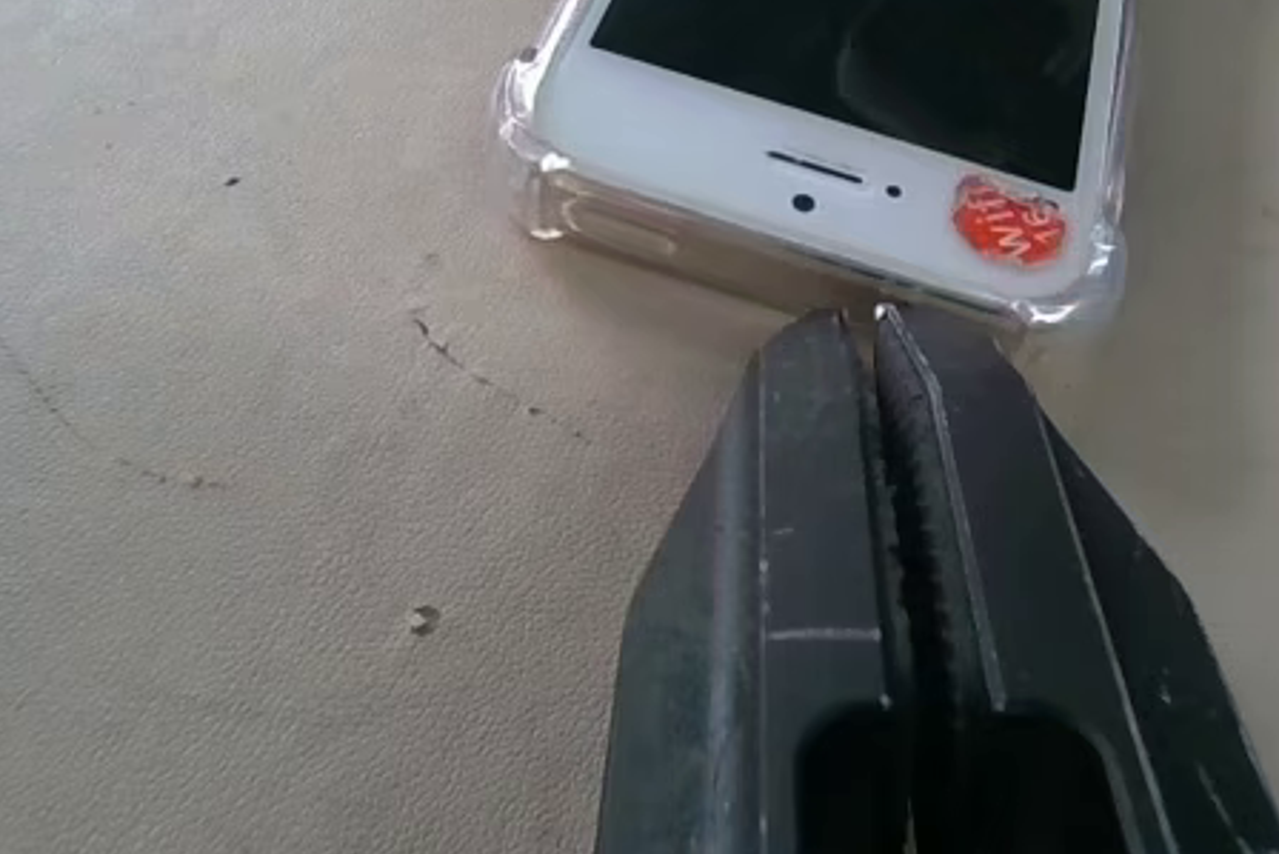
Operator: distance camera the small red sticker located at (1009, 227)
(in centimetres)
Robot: 10.3 centimetres.
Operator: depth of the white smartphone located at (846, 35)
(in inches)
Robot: 4.8 inches.
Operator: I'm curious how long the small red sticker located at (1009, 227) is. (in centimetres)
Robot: 1.0 centimetres.
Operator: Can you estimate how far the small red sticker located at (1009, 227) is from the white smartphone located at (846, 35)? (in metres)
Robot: 0.031 metres.
